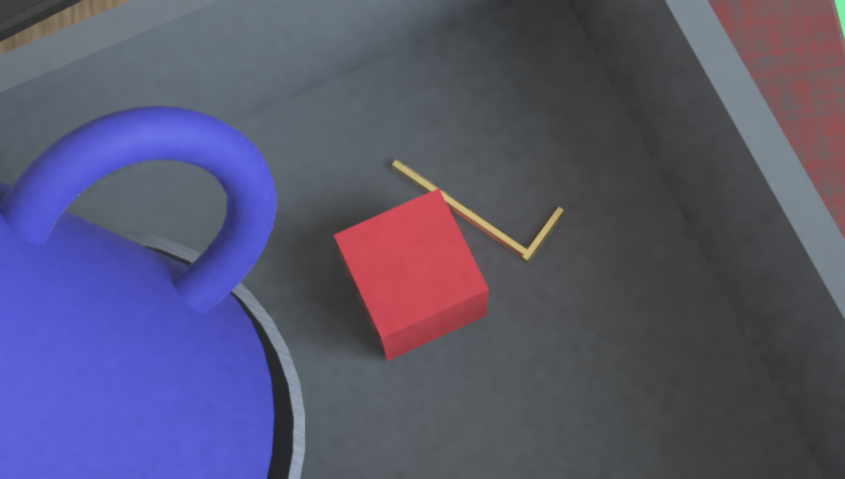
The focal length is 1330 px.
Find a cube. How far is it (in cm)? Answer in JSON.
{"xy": [413, 273], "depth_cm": 34.3}
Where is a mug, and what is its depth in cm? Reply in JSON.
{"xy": [132, 316], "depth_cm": 25.6}
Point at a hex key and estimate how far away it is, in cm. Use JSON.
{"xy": [482, 223], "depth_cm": 37.5}
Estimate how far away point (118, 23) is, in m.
0.319
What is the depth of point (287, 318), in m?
0.371
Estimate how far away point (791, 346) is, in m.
0.336
